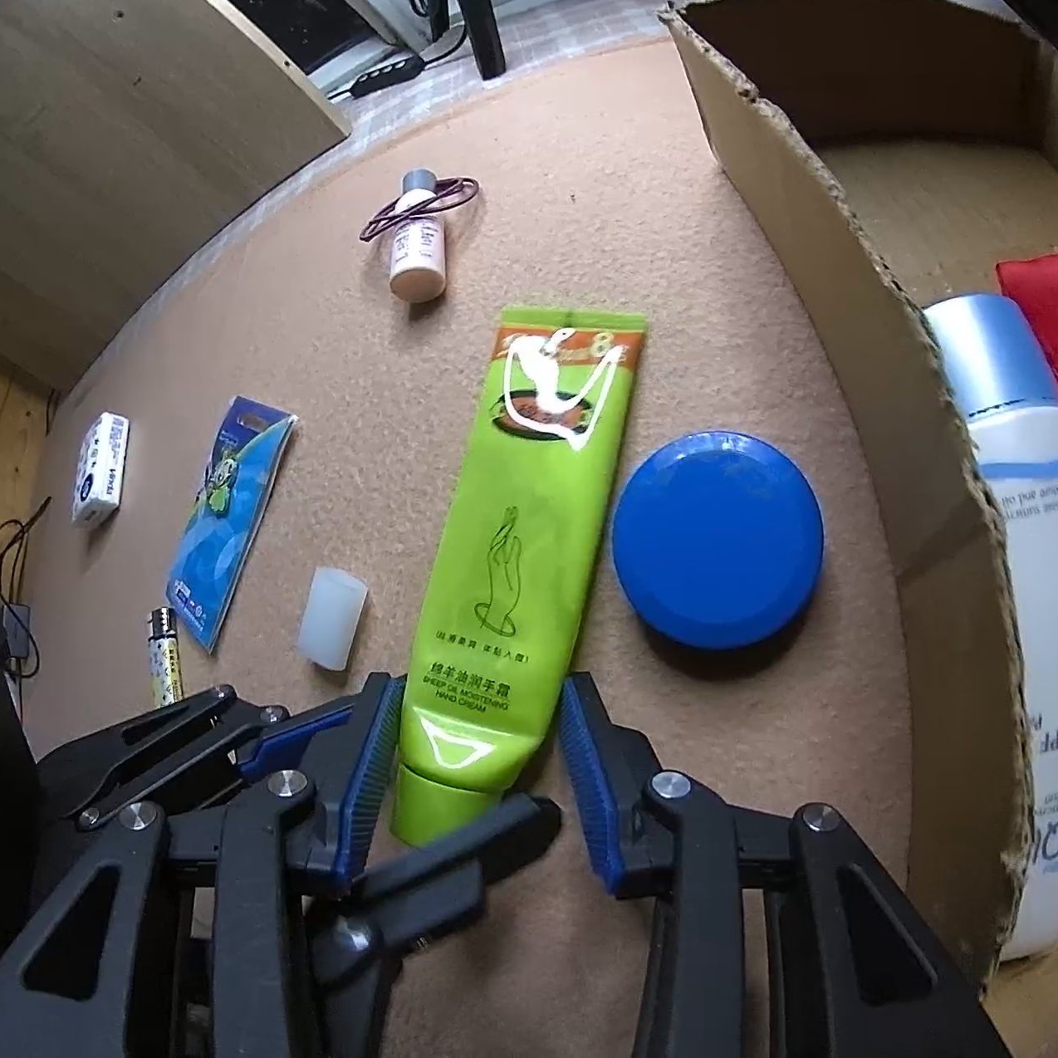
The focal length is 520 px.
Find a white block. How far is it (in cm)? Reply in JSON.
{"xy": [331, 614], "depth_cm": 16.0}
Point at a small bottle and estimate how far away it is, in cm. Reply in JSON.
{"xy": [422, 249], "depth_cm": 16.2}
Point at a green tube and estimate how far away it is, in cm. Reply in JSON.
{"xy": [515, 541], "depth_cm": 12.7}
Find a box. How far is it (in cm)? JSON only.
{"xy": [849, 252], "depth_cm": 5.8}
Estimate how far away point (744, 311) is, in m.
0.118
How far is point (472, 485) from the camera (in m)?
0.135
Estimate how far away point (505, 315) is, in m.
0.147
